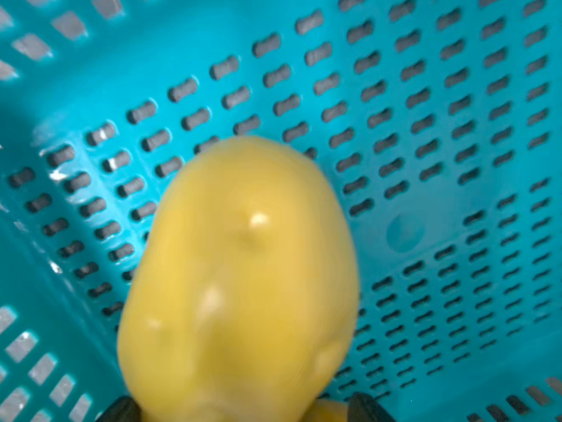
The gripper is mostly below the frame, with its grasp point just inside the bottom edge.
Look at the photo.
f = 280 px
**How should the TCP move, along its own three axes, to reach the teal basket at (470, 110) in cm?**
8.3 to the right; 8.3 up; 5.4 forward

